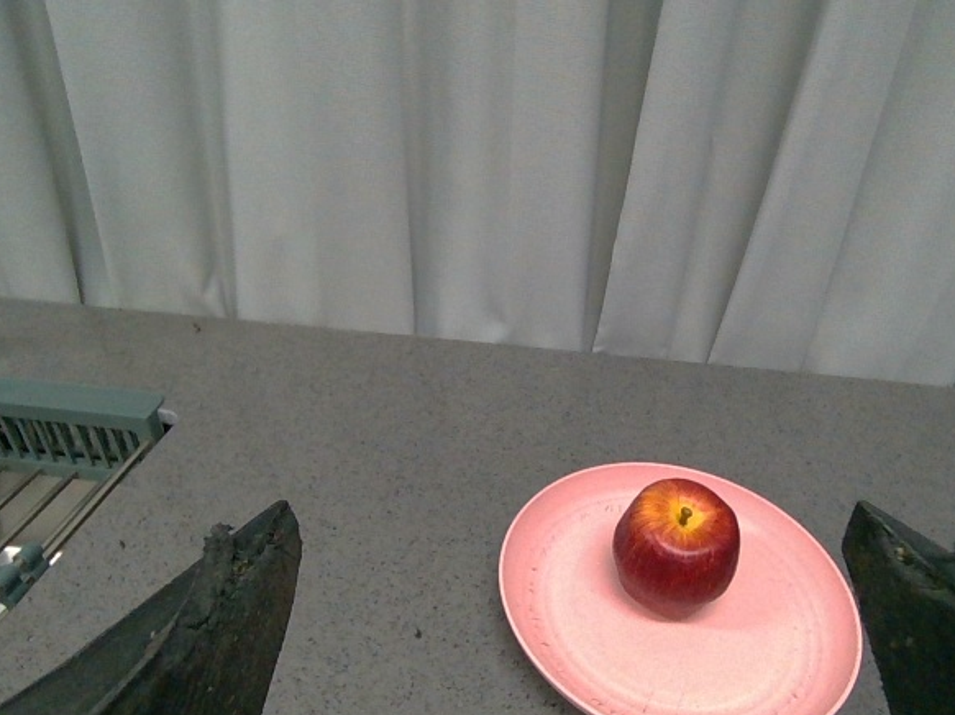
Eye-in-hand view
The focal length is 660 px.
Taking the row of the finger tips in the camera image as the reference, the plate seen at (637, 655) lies below it.
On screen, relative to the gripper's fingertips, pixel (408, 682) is lower.
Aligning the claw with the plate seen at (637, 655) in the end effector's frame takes 72 millimeters right and 267 millimeters down.
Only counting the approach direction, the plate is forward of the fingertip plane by 191 millimeters.
